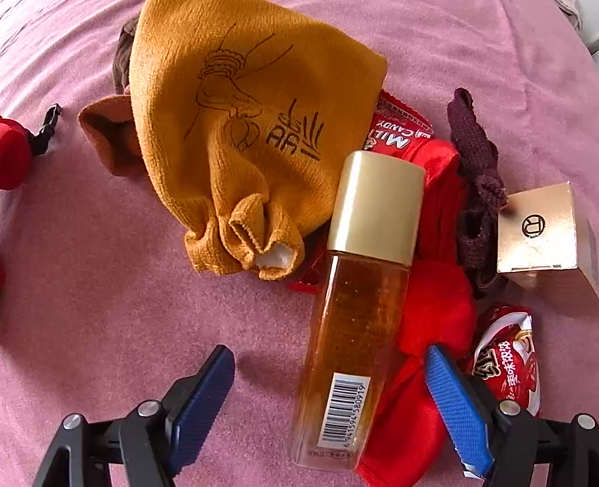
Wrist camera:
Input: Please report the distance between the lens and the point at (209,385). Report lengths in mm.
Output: 90 mm
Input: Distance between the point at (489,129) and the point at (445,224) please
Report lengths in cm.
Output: 12.0 cm
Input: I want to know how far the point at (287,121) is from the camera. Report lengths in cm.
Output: 11.0 cm
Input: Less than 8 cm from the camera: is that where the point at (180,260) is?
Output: nope
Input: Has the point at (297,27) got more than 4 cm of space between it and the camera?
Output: yep
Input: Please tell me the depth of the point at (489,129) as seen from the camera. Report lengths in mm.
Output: 168 mm
